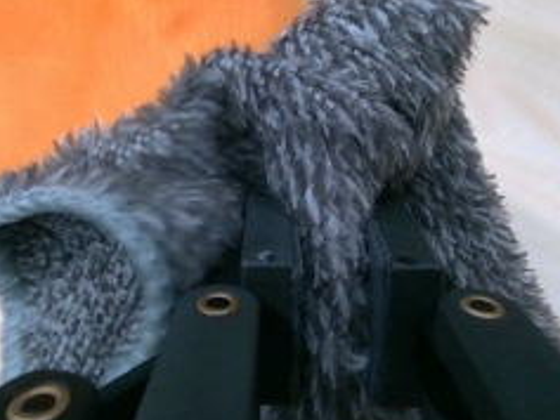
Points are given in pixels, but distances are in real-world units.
Say how far pixel <76, 355> is from pixel <119, 274>.

My estimate is 0.016 m.

Need depth of pixel <348, 350> from the camera.

The depth is 0.078 m.

Pixel <502, 105> closer than pixel <119, 274>?

no

Find the distance between pixel <433, 355> and the camera.

The camera is 0.070 m from pixel <433, 355>.

Can you see whether pixel <516, 81> or pixel <76, 355> is farther from the camera?

Pixel <516, 81>.

